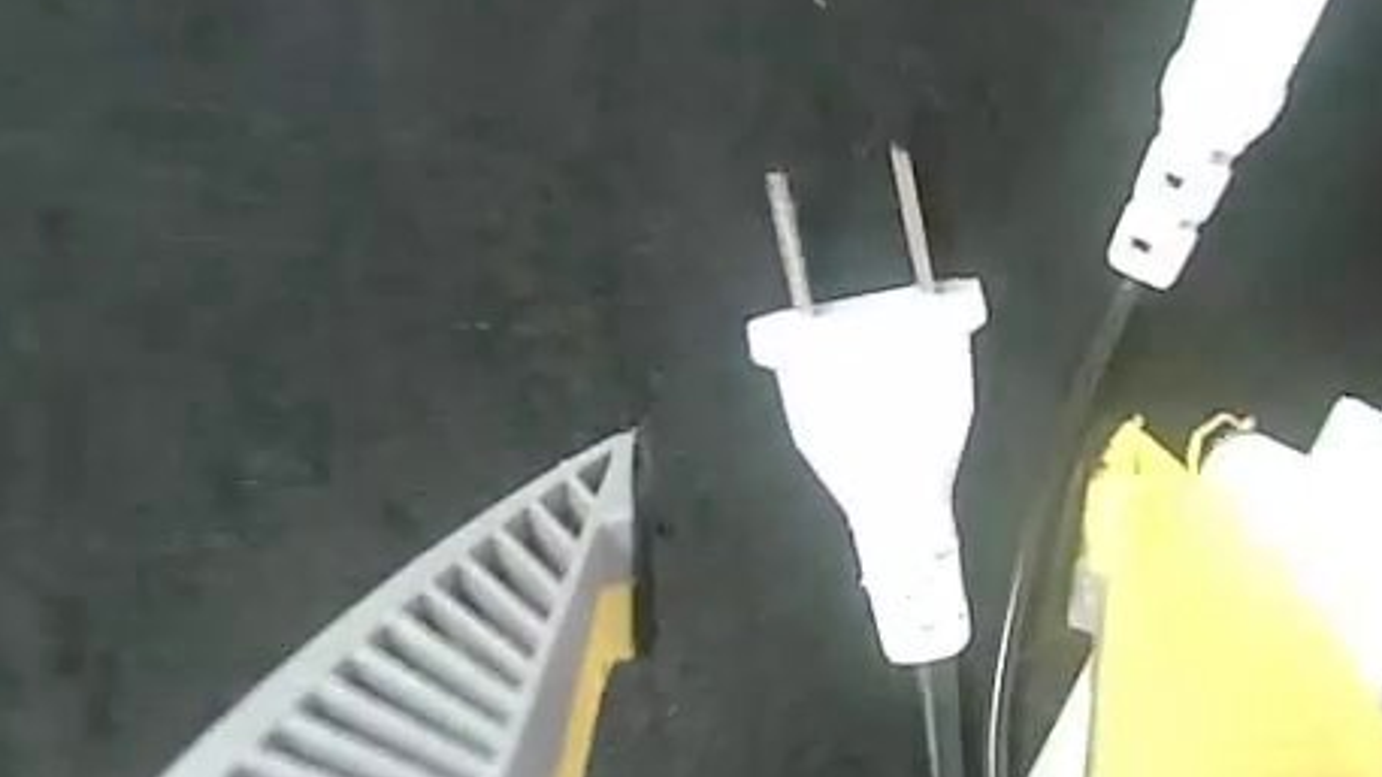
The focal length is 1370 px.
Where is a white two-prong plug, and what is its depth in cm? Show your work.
Location: (878, 367)
Edges: (784, 401), (971, 410)
Apparent size = √((971 − 784)² + (410 − 401)²) = 187 px
True size ≈ 1.8 cm
Distance = focal length × true size / apparent size = 1370 × 1.8 / 187 = 13.2 cm
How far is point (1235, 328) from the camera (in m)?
0.13
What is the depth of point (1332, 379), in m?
0.13
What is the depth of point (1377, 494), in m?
0.12
